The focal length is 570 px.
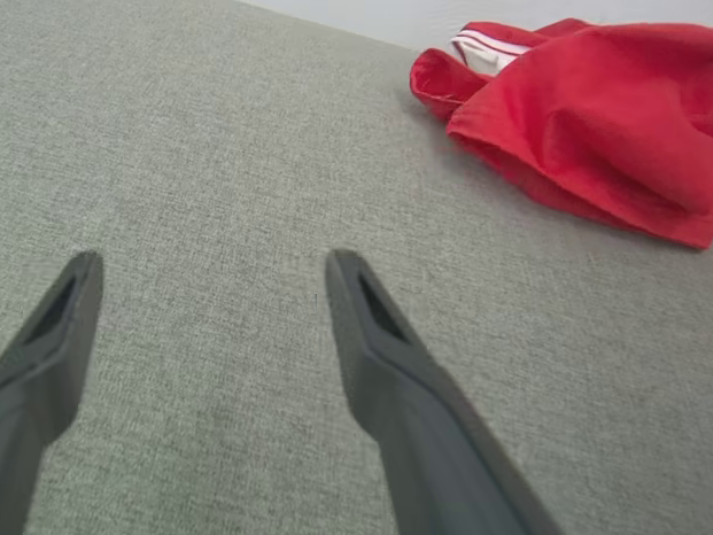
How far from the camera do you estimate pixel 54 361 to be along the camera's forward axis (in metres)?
0.07

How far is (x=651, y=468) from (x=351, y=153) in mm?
161

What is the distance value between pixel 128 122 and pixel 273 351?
0.13 m

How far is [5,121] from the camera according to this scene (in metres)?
0.21

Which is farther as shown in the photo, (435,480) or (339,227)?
(339,227)

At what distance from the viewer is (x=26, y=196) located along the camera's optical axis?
0.612 ft

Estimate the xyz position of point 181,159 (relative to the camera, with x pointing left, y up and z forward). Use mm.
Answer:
(73, 46, 228)

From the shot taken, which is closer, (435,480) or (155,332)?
(435,480)

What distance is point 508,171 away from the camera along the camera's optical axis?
11.49 inches

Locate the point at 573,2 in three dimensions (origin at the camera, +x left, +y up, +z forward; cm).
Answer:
(-21.0, 26.1, 59.7)

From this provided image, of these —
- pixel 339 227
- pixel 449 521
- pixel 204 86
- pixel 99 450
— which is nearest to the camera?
pixel 449 521

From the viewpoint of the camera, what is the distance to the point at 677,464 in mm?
215

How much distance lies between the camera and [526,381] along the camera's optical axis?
214 millimetres

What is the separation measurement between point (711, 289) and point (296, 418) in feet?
0.68

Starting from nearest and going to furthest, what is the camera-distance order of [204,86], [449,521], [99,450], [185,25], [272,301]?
[449,521] → [99,450] → [272,301] → [204,86] → [185,25]

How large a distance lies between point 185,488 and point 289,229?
0.10 metres

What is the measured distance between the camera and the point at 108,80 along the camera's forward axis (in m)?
0.25

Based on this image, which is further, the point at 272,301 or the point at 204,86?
the point at 204,86

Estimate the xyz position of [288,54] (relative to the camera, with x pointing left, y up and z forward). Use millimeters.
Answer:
(40, 131, 339)

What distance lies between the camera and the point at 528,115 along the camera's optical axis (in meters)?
0.28

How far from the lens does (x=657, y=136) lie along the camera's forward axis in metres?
0.28

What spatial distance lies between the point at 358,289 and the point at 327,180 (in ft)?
0.53

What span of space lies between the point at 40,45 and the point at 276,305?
199 millimetres
